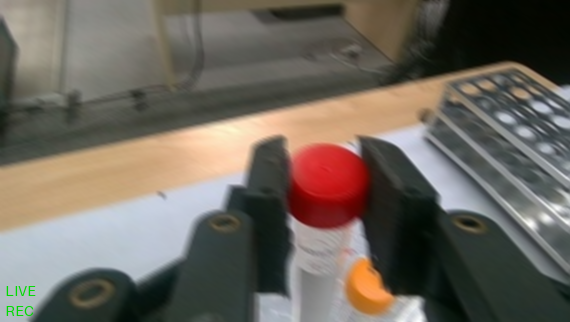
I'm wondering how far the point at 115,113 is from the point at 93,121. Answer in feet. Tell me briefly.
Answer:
It comes to 0.3ft.
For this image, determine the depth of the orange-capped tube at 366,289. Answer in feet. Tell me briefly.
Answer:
Estimated at 0.5ft.
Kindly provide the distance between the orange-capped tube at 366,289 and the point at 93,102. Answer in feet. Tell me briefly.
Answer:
roughly 5.4ft
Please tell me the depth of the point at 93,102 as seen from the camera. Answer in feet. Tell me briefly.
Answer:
About 5.0ft.
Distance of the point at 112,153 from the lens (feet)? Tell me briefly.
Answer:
1.2ft or so.
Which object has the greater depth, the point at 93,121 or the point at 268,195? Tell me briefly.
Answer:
The point at 93,121, I'd say.
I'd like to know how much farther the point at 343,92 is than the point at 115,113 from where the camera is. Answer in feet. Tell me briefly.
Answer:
Estimated 0.8ft.
